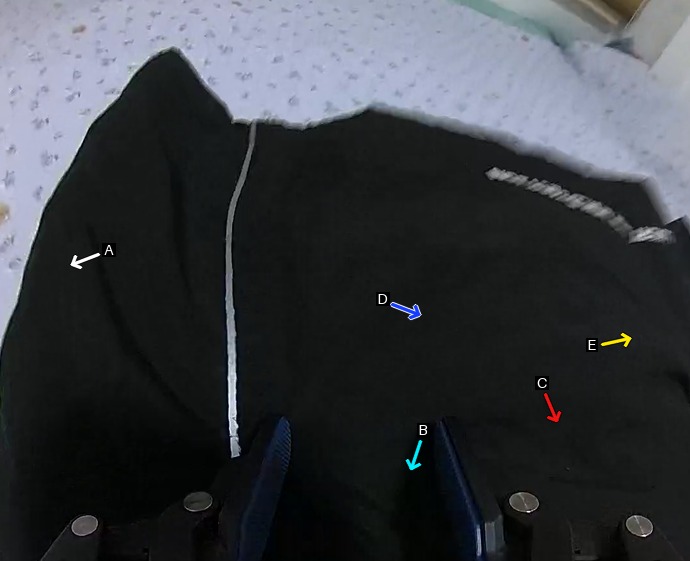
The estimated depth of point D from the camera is 131 millimetres.
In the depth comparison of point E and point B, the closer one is point B.
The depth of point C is 117 millimetres.
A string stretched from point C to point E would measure 51 millimetres.
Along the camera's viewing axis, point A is 121 millimetres out.
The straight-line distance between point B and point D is 50 millimetres.
